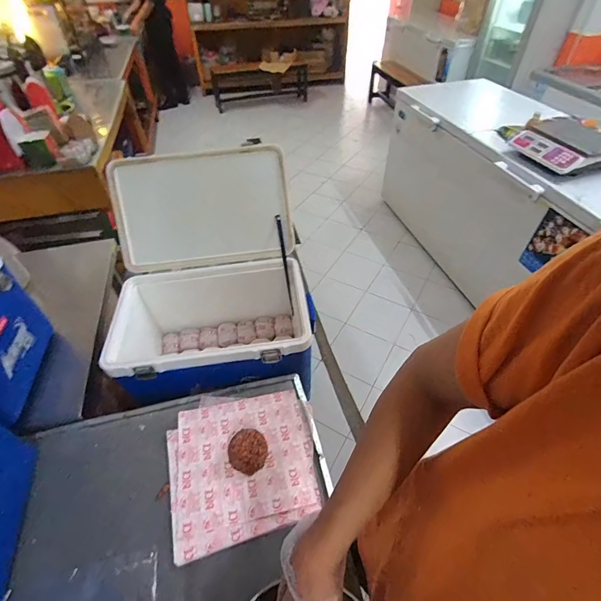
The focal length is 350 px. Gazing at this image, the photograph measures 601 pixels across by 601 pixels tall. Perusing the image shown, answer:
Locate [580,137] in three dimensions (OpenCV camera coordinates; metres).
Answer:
(1.119, -0.651, 1.381)

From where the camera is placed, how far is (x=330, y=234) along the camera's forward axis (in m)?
2.52

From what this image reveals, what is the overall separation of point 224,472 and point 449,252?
2075 millimetres

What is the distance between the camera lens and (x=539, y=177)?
4.670 feet

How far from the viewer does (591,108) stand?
2.00m

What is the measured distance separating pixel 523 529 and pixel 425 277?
81.96 inches

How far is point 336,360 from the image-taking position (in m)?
1.76

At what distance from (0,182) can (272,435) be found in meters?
1.91

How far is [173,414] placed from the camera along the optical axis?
795mm

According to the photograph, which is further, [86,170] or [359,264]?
[359,264]

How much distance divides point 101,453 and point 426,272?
2.02 metres

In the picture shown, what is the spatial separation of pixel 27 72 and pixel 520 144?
2.51 meters

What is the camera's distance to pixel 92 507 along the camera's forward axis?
663 mm

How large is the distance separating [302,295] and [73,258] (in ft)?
4.92

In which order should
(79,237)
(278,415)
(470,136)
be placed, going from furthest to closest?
1. (79,237)
2. (470,136)
3. (278,415)

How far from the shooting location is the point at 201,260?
1032 millimetres

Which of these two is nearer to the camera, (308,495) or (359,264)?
(308,495)

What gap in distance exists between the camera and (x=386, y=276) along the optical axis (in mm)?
2233

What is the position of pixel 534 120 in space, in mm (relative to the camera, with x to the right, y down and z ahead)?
(1008, -774, 1488)

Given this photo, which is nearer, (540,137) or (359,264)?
(540,137)

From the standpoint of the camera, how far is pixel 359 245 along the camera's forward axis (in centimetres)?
243.5

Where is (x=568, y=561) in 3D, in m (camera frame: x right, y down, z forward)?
(0.158, 0.153, 0.203)

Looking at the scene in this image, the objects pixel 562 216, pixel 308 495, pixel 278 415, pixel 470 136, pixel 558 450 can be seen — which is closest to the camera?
pixel 558 450
